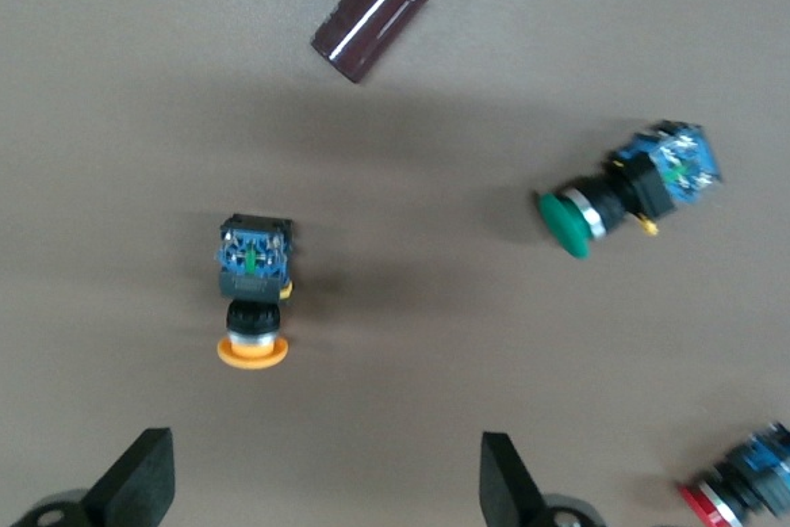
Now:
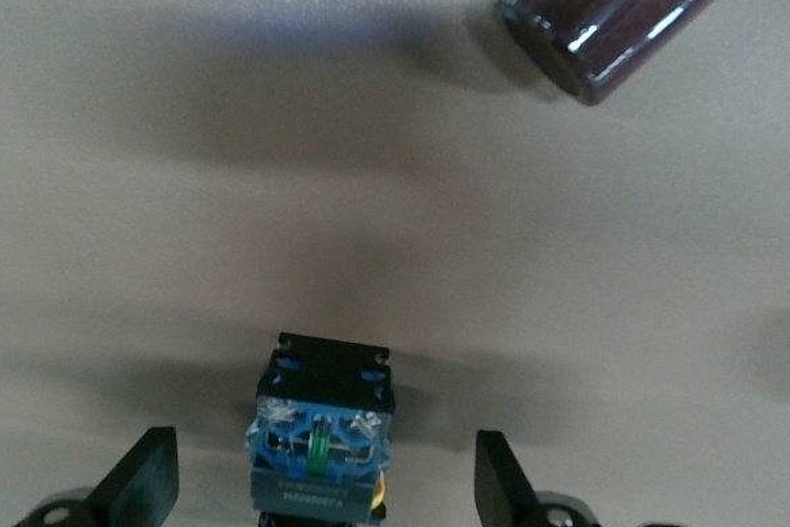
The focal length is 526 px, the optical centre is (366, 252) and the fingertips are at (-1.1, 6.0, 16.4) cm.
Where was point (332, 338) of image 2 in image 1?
[261, 214]
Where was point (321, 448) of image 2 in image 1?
[251, 258]
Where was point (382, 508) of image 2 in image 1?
[291, 304]
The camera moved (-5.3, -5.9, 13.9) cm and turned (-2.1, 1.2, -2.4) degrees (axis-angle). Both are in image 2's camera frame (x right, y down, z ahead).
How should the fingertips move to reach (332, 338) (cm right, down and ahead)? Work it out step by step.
Same point in image 1: (261, 214)
Lens distortion: small
Corrected for the turn = (261, 214) rotated by (2.1, -1.2, 2.4) degrees = (251, 190)
Shift in y = 190 - 338 = -148 px
Pixels from centre = 190 - 252 = -62 px
Depth = (focal length * move down - pixels from centre * move ahead) / shift = (526 * (-5.9) - (-62) * 13.9) / (-148) = (-3103.4 - (-861.8)) / (-148) = -2241.6 / (-148) = 15.1 cm
Right of the camera = (x - centre x) * depth / focal length = (332 - 366) * 15.1 / 526 = -1.0 cm
Down from the camera = (y - centre y) * depth / focal length = (338 - 252) * 15.1 / 526 = 2.5 cm
From the fingertips = (right, down, depth) - fingertips = (-1.0, 2.5, 15.1) - (-1.1, 6.0, 16.4) = (0.1, -3.5, -1.3) cm
Between the fingers? no
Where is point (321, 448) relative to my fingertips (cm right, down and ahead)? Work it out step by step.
Same point in image 1: (251, 258)
Lens distortion: small
Corrected for the turn = (251, 258) rotated by (2.1, -1.2, 2.4) degrees = (240, 234)
Shift in y = 234 - 448 = -214 px
Pixels from centre = 234 - 252 = -18 px
Depth = (focal length * move down - pixels from centre * move ahead) / shift = (526 * (-5.9) - (-18) * 13.9) / (-214) = (-3103.4 - (-250.2)) / (-214) = -2853.2 / (-214) = 13.3 cm
Right of the camera = (x - centre x) * depth / focal length = (321 - 366) * 13.3 / 526 = -1.1 cm
Down from the camera = (y - centre y) * depth / focal length = (448 - 252) * 13.3 / 526 = 5.0 cm
From the fingertips = (right, down, depth) - fingertips = (-1.1, 5.0, 13.3) - (-1.1, 6.0, 16.4) = (0.0, -1.0, -3.1) cm
Between the fingers? maybe
